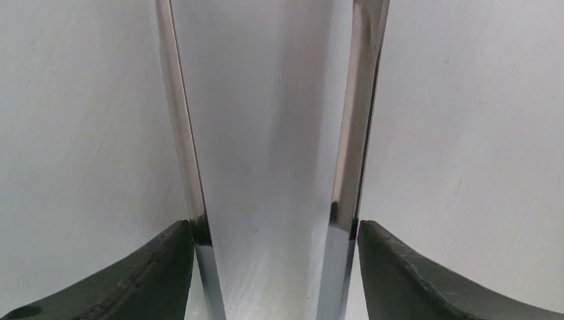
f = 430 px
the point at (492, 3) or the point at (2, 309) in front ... the point at (2, 309)
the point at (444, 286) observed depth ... 8.7 cm
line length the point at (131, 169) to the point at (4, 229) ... 4.5 cm
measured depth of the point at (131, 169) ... 14.6 cm
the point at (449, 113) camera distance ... 17.1 cm
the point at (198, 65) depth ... 15.0 cm
